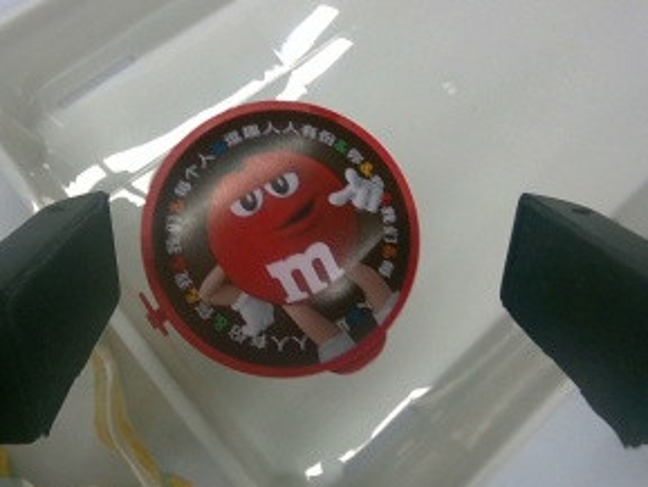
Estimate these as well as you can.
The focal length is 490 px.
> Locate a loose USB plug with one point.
I don't see a loose USB plug.
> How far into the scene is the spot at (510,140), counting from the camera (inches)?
The depth is 8.4 inches.
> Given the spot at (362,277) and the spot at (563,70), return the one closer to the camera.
Looks like the spot at (362,277).
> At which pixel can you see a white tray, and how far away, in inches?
(588,99), 8.8 inches
